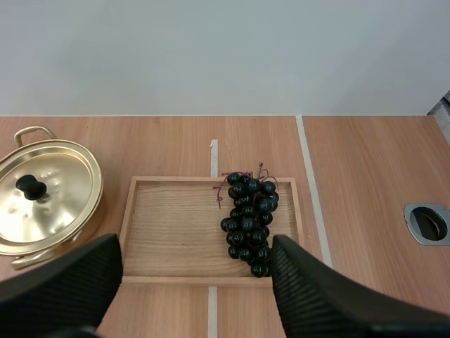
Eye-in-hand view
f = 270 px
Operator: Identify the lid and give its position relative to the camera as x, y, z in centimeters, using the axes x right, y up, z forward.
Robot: -24.1, -1.0, 37.0
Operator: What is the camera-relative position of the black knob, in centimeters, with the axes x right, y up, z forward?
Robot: -24.5, -2.3, 34.6
